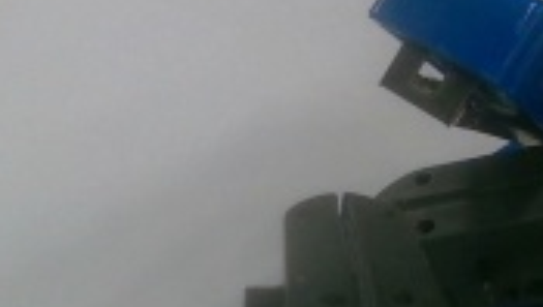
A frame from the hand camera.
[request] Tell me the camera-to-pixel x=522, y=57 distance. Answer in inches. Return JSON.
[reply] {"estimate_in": 4.1}
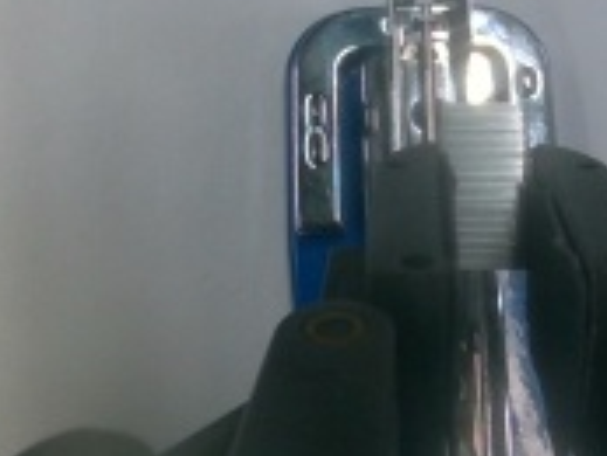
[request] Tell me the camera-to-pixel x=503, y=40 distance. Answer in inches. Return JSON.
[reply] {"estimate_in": 5.9}
